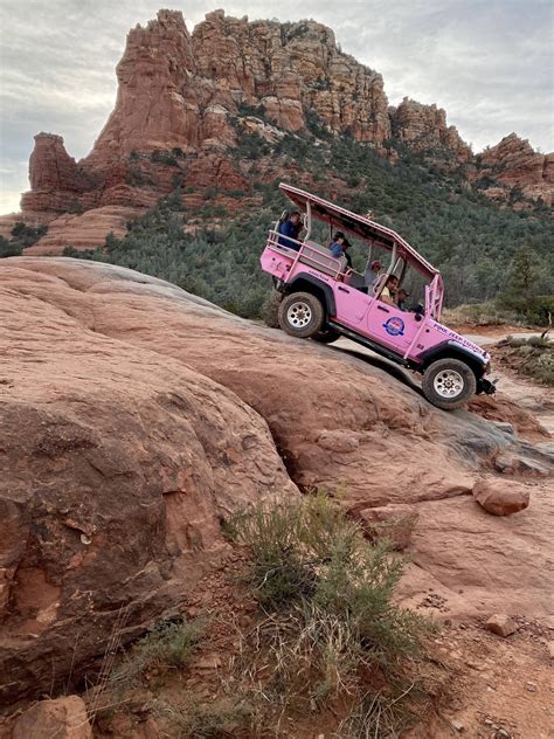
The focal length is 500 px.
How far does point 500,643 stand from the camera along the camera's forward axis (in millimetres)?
3145

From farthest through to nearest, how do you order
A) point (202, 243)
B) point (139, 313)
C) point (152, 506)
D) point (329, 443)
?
point (202, 243) > point (139, 313) > point (329, 443) > point (152, 506)

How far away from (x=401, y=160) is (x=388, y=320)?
7269 centimetres

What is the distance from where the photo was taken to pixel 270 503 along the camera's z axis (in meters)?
3.65

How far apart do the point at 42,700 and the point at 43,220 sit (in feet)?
213

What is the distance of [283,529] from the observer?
10.2ft

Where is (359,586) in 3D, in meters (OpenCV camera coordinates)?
(0.44, 1.17, 2.70)

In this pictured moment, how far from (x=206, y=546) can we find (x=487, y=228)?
52.2 metres

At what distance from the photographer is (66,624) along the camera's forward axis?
88.6 inches

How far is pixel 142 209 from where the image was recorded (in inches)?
2174

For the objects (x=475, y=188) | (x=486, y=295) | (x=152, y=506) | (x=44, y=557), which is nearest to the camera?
(x=44, y=557)

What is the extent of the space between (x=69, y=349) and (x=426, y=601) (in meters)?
3.38

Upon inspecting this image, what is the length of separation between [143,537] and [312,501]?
1.24 m

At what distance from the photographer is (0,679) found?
2059mm

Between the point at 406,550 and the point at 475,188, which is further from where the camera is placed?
the point at 475,188

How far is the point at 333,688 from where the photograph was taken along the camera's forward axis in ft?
7.63

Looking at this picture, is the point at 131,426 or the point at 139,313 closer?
the point at 131,426

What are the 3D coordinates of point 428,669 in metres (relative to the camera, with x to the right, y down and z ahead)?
(0.82, 1.62, 2.70)

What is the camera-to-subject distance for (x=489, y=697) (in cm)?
262

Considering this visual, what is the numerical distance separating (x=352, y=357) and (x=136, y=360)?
3.57 meters

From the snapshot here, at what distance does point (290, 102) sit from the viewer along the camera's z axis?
69.1m

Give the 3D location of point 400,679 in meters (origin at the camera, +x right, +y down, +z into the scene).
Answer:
(0.61, 1.55, 2.49)

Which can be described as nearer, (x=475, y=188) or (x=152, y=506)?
(x=152, y=506)
